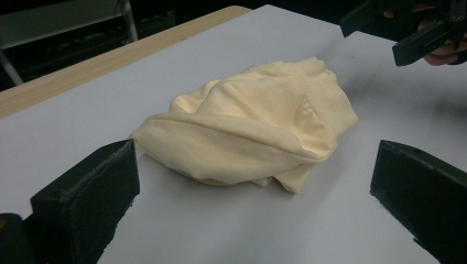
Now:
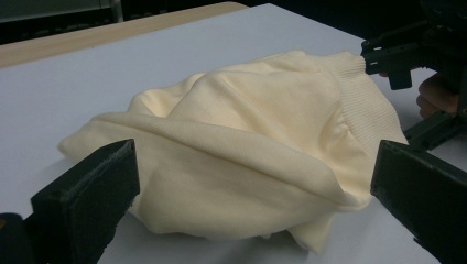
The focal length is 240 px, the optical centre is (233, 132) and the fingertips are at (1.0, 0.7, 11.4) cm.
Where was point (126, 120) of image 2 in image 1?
[172, 117]
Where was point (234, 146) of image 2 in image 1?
[236, 127]
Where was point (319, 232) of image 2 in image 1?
[298, 179]
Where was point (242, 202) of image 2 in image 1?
[244, 158]
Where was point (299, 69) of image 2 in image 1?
[277, 75]
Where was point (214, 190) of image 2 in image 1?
[227, 152]
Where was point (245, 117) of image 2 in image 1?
[243, 109]
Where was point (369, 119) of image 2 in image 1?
[328, 103]
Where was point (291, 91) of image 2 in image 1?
[272, 90]
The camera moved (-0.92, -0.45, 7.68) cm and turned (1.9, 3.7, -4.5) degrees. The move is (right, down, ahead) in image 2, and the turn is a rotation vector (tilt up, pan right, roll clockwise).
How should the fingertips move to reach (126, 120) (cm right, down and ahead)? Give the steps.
Match in image 1: (172, 117)
Lens distortion: small
Without the rotation = (172, 117) rotated by (-1.9, -3.7, 4.5) degrees = (156, 119)
Parallax in x = 156 - 126 = 30 px
Pixels from centre = 156 - 233 = -77 px
Depth = (focal length * move right - pixels from centre * move ahead) / parallax = (240 * (-0.92) - (-77) * 7.68) / 30 = (-220.8 - (-591.36)) / 30 = 370.56 / 30 = 12.4 cm
Right of the camera = (x - centre x) * depth / focal length = (126 - 233) * 12.4 / 240 = -5.5 cm
Down from the camera = (y - centre y) * depth / focal length = (120 - 132) * 12.4 / 240 = -0.6 cm
From the fingertips = (right, down, depth) - fingertips = (-5.5, -0.6, 12.4) - (1.0, 0.7, 11.4) = (-6.5, -1.3, 1.0) cm
Between the fingers? no
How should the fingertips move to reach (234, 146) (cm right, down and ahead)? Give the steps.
Match in image 1: (236, 127)
Lens distortion: small
Without the rotation = (236, 127) rotated by (-1.9, -3.7, 4.5) degrees = (221, 135)
Parallax in x = 221 - 234 = -13 px
Pixels from centre = 221 - 233 = -12 px
Depth = (focal length * move right - pixels from centre * move ahead) / parallax = (240 * (-0.92) - (-12) * 7.68) / (-13) = (-220.8 - (-92.16)) / (-13) = -128.64 / (-13) = 9.9 cm
Right of the camera = (x - centre x) * depth / focal length = (234 - 233) * 9.9 / 240 = 0.0 cm
Down from the camera = (y - centre y) * depth / focal length = (146 - 132) * 9.9 / 240 = 0.6 cm
From the fingertips = (right, down, depth) - fingertips = (0.0, 0.6, 9.9) - (1.0, 0.7, 11.4) = (-1.0, -0.1, -1.5) cm
Between the fingers? yes
